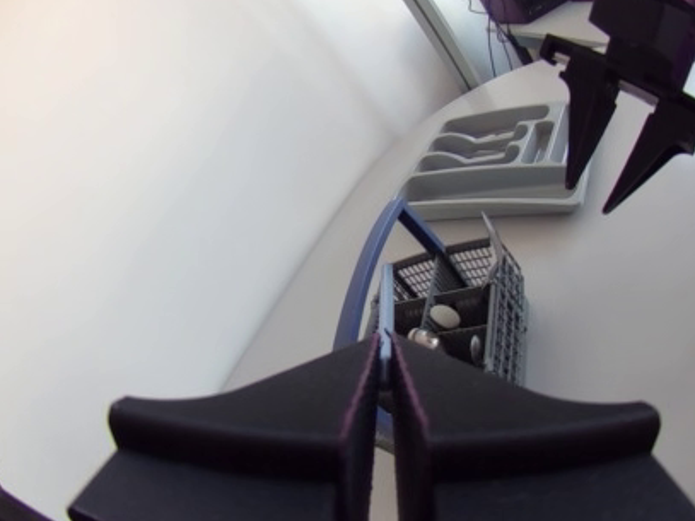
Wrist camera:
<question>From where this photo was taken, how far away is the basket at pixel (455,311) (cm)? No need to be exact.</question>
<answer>39 cm</answer>
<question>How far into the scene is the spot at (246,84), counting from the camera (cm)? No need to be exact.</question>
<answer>82 cm</answer>
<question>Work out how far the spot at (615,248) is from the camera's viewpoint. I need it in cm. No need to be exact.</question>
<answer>40 cm</answer>
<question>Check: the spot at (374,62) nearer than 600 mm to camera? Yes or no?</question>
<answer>No</answer>
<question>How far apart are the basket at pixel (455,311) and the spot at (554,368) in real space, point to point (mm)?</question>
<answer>131 mm</answer>
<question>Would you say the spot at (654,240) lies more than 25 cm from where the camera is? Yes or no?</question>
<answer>Yes</answer>
